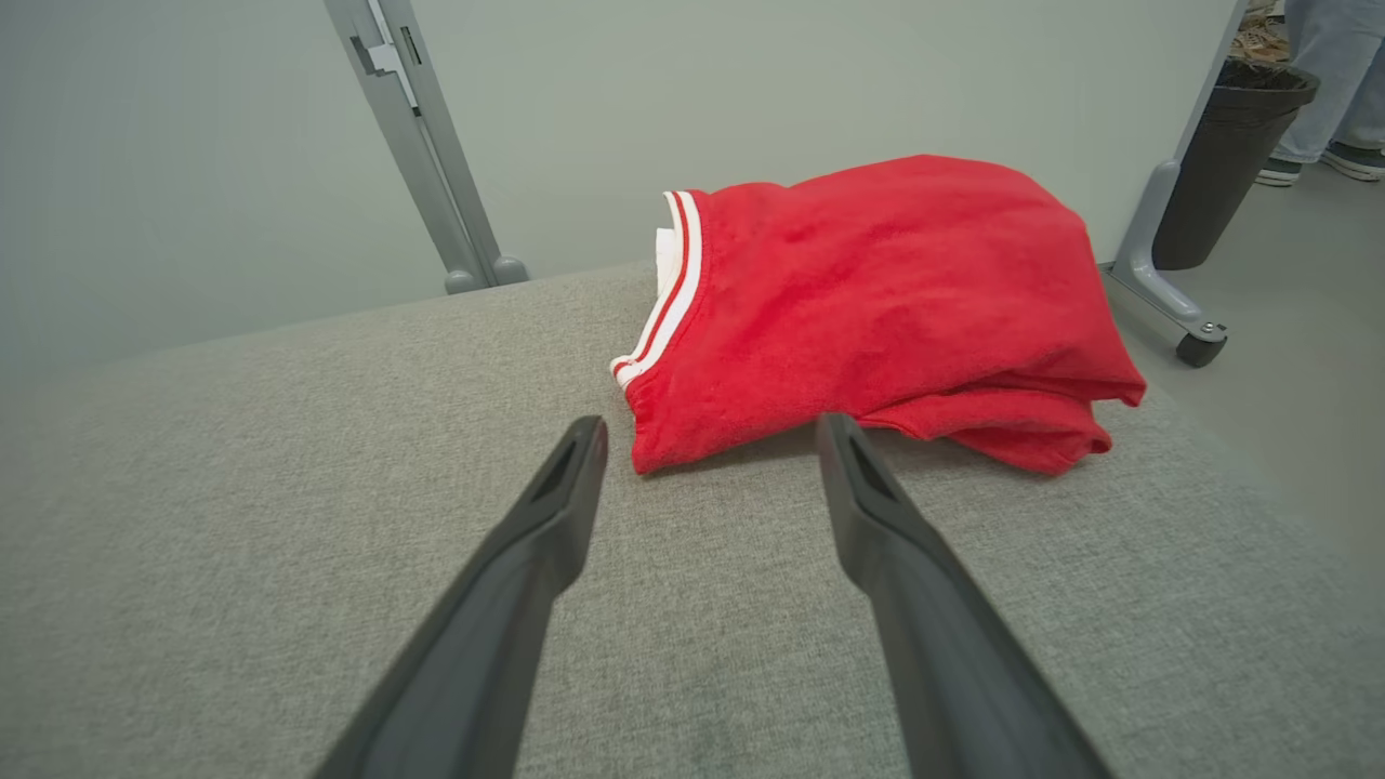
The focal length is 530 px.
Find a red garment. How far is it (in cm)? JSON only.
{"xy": [882, 295], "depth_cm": 21.2}
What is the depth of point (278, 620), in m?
0.184
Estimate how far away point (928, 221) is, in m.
0.236
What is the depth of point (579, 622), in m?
0.176
